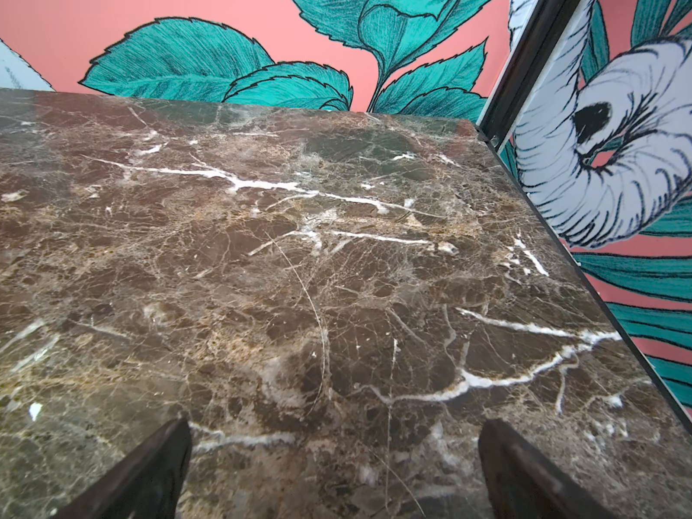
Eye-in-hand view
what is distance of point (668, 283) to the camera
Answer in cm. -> 25.5 centimetres
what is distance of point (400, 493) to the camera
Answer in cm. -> 13.9 centimetres
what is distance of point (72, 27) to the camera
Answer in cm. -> 29.5 centimetres
